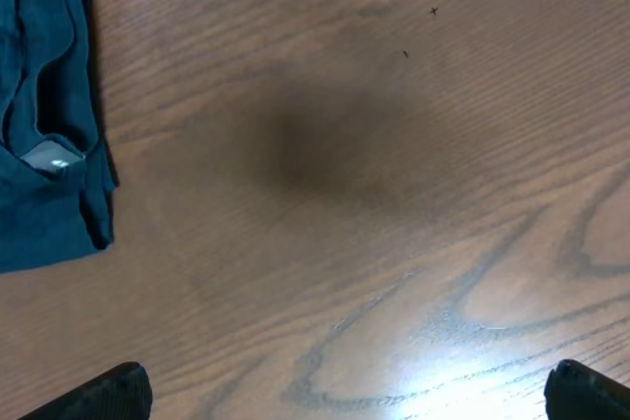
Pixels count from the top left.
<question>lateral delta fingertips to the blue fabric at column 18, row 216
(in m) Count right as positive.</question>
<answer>-0.237</answer>
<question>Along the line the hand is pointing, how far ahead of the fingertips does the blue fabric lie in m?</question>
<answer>0.203</answer>
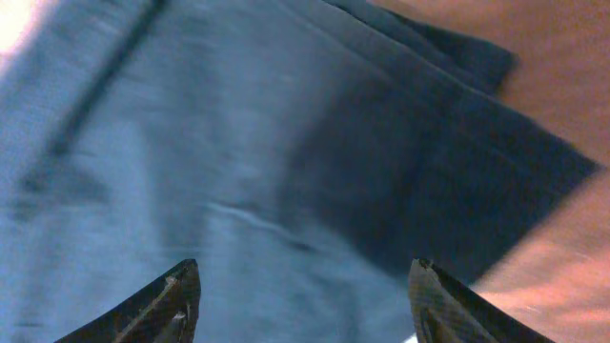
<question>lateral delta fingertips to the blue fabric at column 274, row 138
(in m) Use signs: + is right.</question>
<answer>-0.016</answer>
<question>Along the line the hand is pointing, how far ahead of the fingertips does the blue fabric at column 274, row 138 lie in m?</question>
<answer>0.094</answer>
